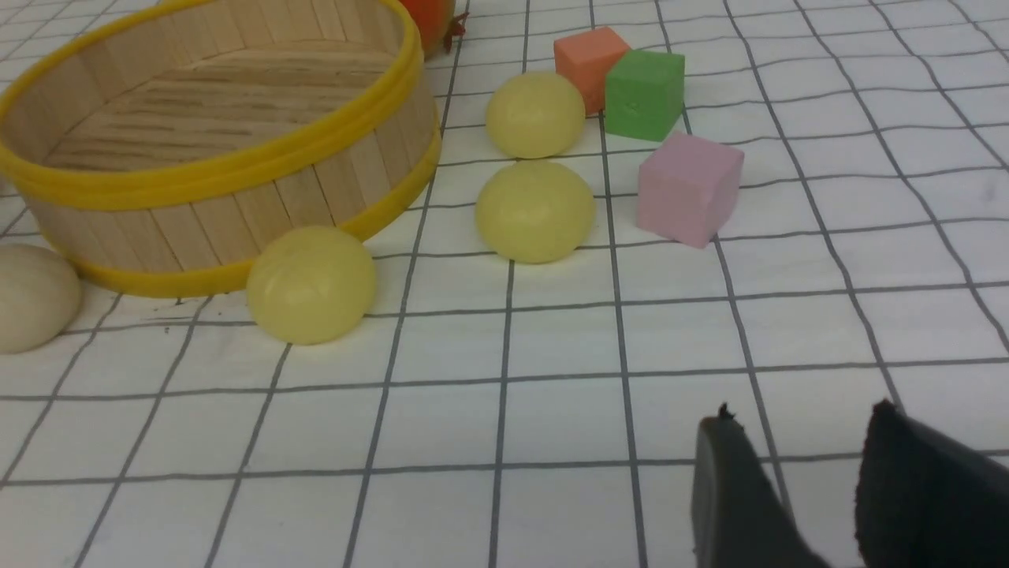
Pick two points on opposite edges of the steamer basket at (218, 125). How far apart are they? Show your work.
Real span ≈ 20.1 cm
Edges: (33, 213), (422, 57)
Span in the image = √((422 − 33)² + (213 − 57)²) = 419 px
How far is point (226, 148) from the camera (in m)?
0.393
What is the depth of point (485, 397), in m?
0.283
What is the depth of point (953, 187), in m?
0.336
